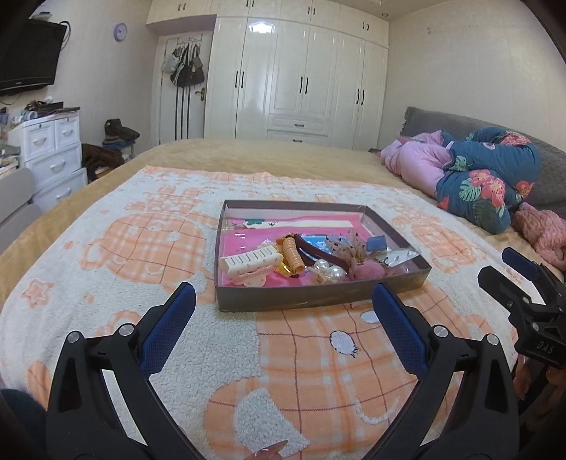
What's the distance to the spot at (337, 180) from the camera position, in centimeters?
75.2 cm
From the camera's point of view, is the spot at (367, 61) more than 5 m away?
No
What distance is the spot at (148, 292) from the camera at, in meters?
0.218 m
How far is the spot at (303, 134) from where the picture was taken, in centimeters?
264.1 cm
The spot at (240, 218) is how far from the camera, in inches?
16.2 in
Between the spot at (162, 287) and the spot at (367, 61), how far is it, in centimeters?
331.8 cm
